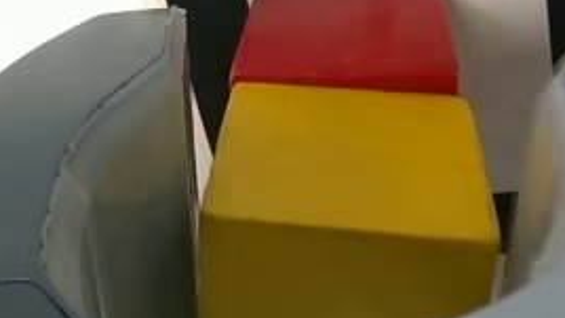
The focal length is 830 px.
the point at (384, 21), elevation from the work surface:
2 cm
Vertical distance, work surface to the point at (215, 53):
0 cm
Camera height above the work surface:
17 cm
